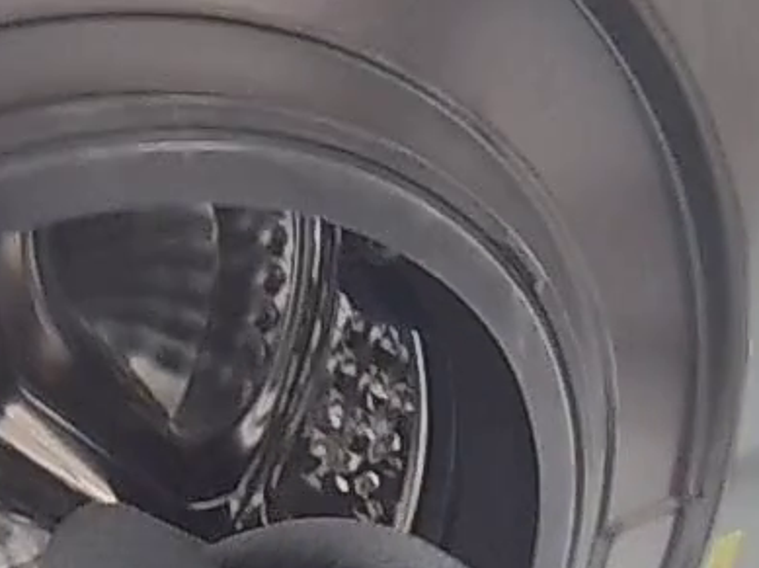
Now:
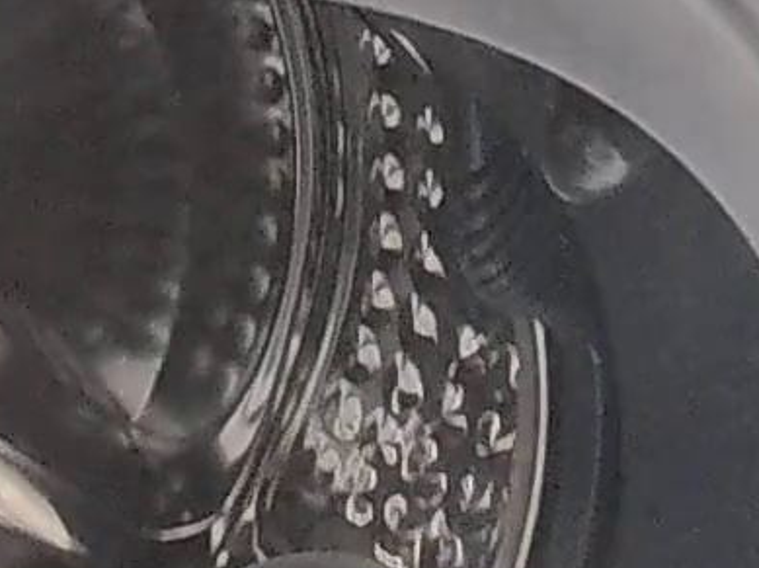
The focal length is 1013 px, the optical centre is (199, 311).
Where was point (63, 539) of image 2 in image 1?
[120, 504]
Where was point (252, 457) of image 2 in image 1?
[263, 446]
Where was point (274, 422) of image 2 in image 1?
[279, 421]
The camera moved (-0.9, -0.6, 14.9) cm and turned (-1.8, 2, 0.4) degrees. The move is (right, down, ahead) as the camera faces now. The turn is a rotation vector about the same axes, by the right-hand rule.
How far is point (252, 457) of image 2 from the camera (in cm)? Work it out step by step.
In image 1: (263, 446)
Lens distortion: small
Without the rotation = (263, 446) rotated by (1.8, -2, -0.4) degrees = (228, 413)
Shift in y = 413 - 457 = -44 px
Pixels from centre = 413 - 311 = 102 px
Depth = (focal length · move down - pixels from centre · move ahead) / shift = (1013 · (-0.6) - 102 · 14.9) / (-44) = (-607.8 - 1519.8) / (-44) = -2127.6 / (-44) = 48.4 cm
